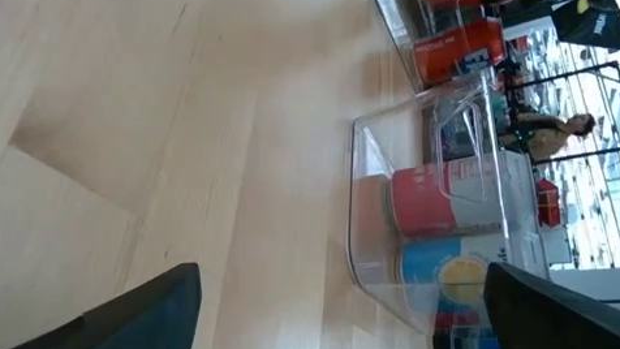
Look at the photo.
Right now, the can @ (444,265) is 28 centimetres from the gripper tips.
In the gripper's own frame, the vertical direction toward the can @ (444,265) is down.
